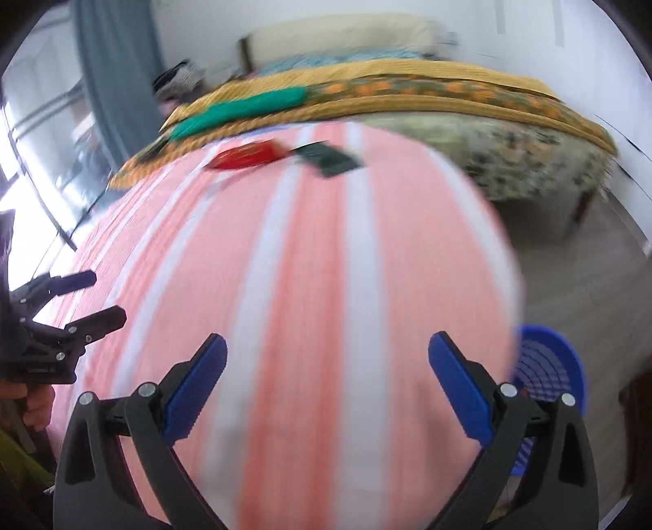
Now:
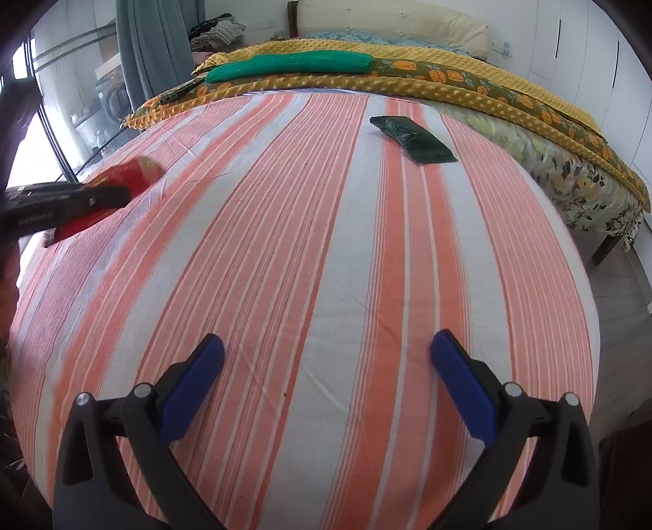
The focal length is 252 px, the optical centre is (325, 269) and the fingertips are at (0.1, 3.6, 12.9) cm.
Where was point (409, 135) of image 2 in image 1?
[320, 158]
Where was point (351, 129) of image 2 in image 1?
[279, 163]
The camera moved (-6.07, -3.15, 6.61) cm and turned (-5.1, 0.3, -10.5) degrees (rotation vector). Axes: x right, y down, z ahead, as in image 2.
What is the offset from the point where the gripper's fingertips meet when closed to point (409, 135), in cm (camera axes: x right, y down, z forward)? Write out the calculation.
Same point in image 1: (320, 158)
Lens distortion: too large to triangulate
Depth ≈ 20.8 cm
Right of the camera ≈ 8.1 cm
Down from the camera ≈ -12.9 cm
From the fingertips = (right, down, depth) - fingertips = (8.1, -12.9, 20.8) - (0.1, 3.6, 12.9) = (8.0, -16.5, 7.9) cm
If I closed now, would that point be between the fingertips? no
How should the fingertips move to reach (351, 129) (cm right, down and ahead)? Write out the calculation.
Same point in image 1: (279, 163)
Lens distortion: too large to triangulate
Depth ≈ 24.4 cm
Right of the camera ≈ 2.8 cm
Down from the camera ≈ -15.3 cm
From the fingertips = (right, down, depth) - fingertips = (2.8, -15.3, 24.4) - (0.1, 3.6, 12.9) = (2.7, -18.9, 11.5) cm
If I closed now, would that point be between the fingertips? no
